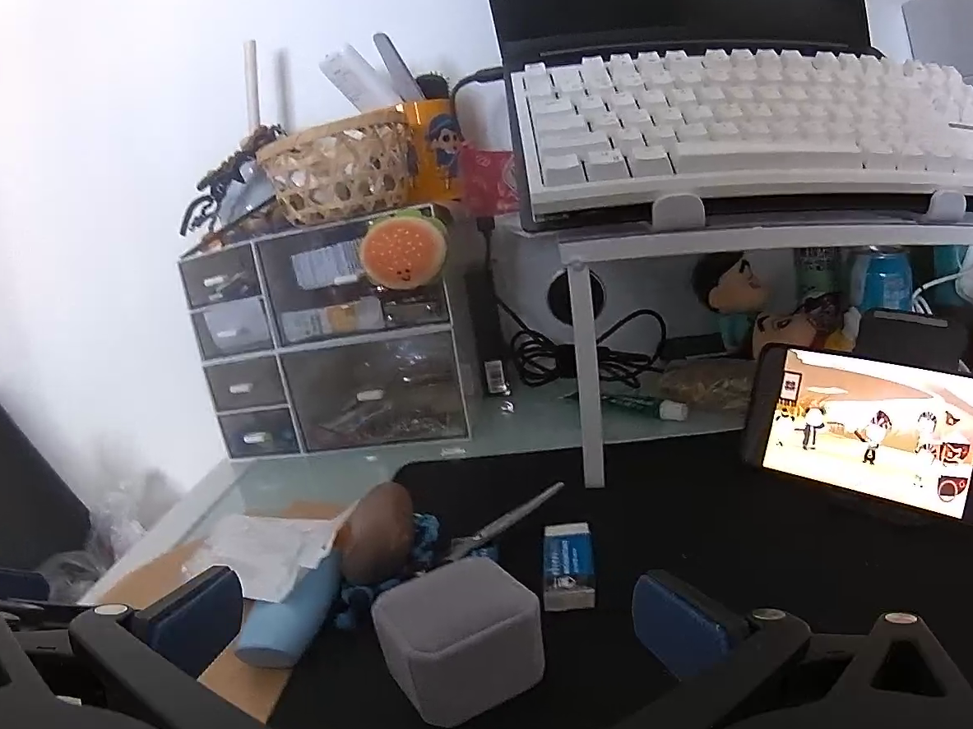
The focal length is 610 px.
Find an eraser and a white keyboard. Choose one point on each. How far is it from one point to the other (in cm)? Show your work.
Eraser: pixel (568, 565), depth ≈ 27.8 cm
White keyboard: pixel (762, 120), depth ≈ 27.3 cm
Offset across the image ≈ 26.3 cm
Depth offset = 27.8 - 27.3 = 0.5 cm
Straight-line distance = √(offset across the image² + depth offset²) = √(26.3² + 0.5²) = 26.3 cm
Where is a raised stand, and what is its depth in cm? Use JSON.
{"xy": [591, 365], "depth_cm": 32.8}
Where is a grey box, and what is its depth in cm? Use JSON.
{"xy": [463, 641], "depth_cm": 20.1}
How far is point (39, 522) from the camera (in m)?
0.709
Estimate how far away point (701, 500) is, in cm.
32.2
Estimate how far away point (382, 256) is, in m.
0.401
